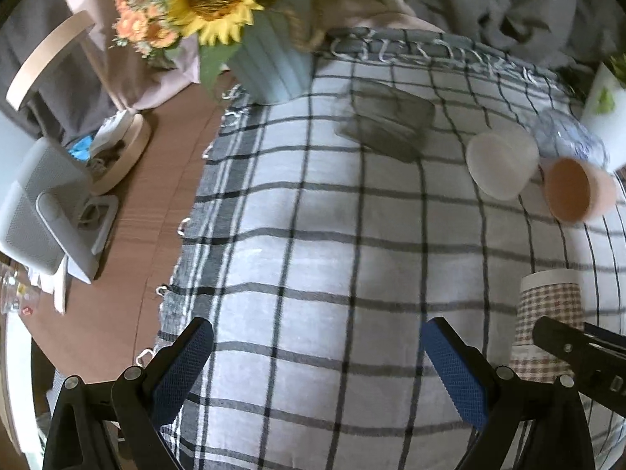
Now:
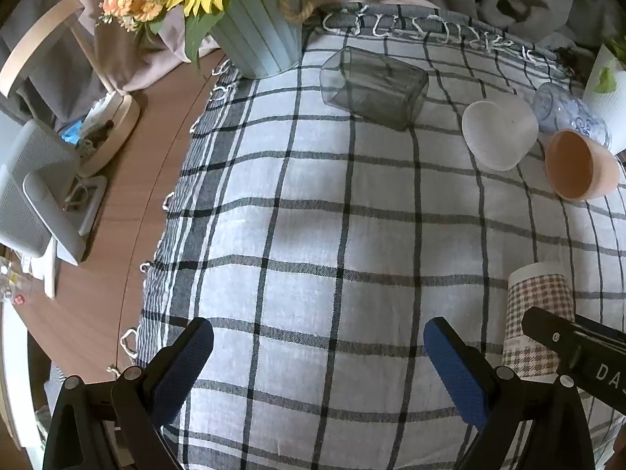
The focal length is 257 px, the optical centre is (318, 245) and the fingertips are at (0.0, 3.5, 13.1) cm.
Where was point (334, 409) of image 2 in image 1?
[346, 424]
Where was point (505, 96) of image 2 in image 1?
[507, 124]
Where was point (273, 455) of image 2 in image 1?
[288, 468]
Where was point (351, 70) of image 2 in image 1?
[361, 103]
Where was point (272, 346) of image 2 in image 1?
[288, 368]
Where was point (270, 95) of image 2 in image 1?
[281, 123]
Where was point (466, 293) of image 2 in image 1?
[469, 318]
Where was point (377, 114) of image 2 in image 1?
[386, 145]
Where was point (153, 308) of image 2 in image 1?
[170, 330]
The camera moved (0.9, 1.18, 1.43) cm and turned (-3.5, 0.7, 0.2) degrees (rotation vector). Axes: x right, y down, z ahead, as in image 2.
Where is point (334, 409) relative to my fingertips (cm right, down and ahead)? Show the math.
Same point in image 1: (346, 424)
Lens distortion: too large to triangulate
Depth ≈ 16.1 cm
Right of the camera ≈ 1.2 cm
Down from the camera ≈ 12.0 cm
Offset = (right, down, depth) - fingertips = (1.2, 12.0, 16.1) - (0.0, 3.5, 13.1) = (1.2, 8.5, 3.0) cm
Would closing now pinch that exact spot? no
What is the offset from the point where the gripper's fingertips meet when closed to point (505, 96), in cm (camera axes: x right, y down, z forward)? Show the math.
Same point in image 1: (507, 124)
Lens distortion: too large to triangulate
Depth ≈ 16.0 cm
Right of the camera ≈ 17.3 cm
Down from the camera ≈ -13.8 cm
Offset = (right, down, depth) - fingertips = (17.3, -13.8, 16.0) - (0.0, 3.5, 13.1) = (17.3, -17.3, 2.9) cm
Would closing now pinch that exact spot? no
